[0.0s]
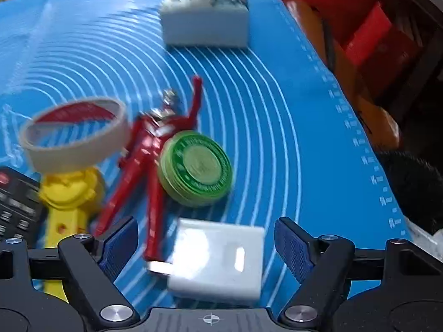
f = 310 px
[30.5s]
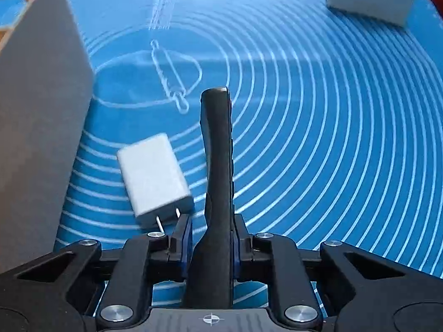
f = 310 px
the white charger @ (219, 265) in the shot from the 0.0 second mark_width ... 0.051m
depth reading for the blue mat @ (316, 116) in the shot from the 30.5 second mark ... 0.221m
